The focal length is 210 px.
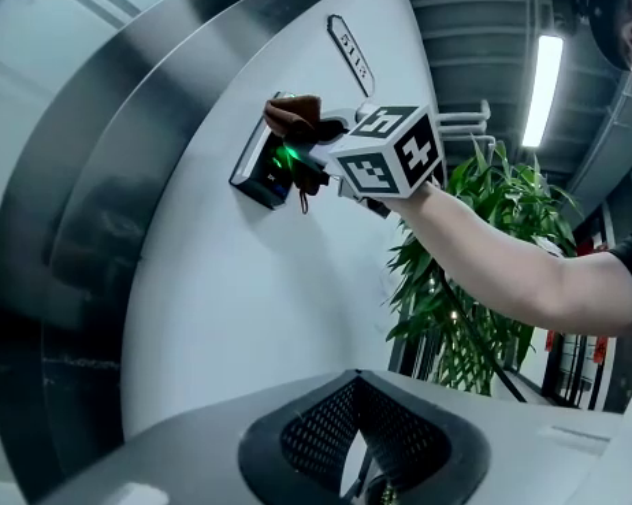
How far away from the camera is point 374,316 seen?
2.141 ft

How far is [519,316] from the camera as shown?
0.584 feet

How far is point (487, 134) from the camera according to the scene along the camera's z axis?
5.186ft

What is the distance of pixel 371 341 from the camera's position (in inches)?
25.56

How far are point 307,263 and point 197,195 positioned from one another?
0.225 m

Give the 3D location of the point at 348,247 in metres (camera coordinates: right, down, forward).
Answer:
(0.080, -0.014, 0.512)

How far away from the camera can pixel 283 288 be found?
1.198 feet

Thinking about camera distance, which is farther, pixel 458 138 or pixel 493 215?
pixel 458 138

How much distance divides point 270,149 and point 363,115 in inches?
5.77

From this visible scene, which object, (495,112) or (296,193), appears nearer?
(296,193)

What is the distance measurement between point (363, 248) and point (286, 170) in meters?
0.331

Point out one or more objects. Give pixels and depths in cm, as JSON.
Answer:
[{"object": "keypad", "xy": [260, 166], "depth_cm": 28.1}]

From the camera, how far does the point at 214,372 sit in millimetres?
266

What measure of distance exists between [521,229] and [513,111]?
6.476 feet

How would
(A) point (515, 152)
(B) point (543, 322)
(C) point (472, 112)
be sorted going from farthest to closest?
(A) point (515, 152), (C) point (472, 112), (B) point (543, 322)

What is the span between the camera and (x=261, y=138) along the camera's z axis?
282mm

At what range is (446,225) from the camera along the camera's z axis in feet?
0.675

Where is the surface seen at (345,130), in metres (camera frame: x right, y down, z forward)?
(0.032, -0.152, 0.239)
